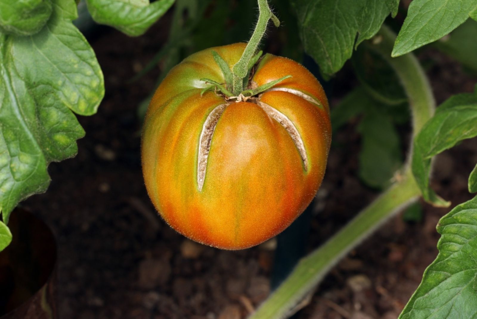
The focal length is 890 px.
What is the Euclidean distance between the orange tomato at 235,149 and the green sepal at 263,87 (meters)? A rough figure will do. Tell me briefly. Straight line: 0.03 metres.
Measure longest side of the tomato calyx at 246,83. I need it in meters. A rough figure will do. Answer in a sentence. I make the tomato calyx at 246,83 about 0.04 metres.
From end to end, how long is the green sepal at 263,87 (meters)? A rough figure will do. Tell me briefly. Looks like 0.02 metres.
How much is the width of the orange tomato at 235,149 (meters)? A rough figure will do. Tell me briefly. Approximately 0.08 metres.
